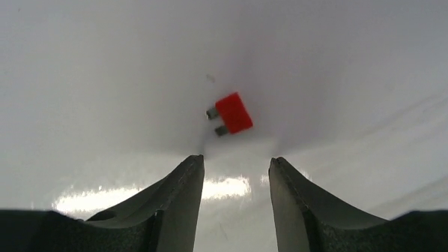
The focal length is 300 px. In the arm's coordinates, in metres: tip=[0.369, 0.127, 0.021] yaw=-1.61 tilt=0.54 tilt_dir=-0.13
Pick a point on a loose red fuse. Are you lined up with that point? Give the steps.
Loose red fuse: pixel (231, 114)
Going straight down, the gripper lands at: (230, 156)
Gap right in the image ≈ 0.001 m
Gap up in the image ≈ 0.024 m
Image right, in the arm's axes = (cos(yaw), sin(yaw)) = (cos(-1.61), sin(-1.61)) = (-0.039, -0.999)
Image up, in the arm's axes = (-sin(yaw), cos(yaw)) = (0.999, -0.039)
Move = gap right × image right + gap up × image up = 0.001 × (-0.039, -0.999) + 0.024 × (0.999, -0.039) = (0.024, -0.002) m
Goal = tip + move = (0.369, 0.127) + (0.024, -0.002) = (0.393, 0.125) m
Distance to move = √(0.024² + (-0.002)²) = 0.024 m
Lined up (within 0.02 m)? 0.024 ≥ 0.02, so no
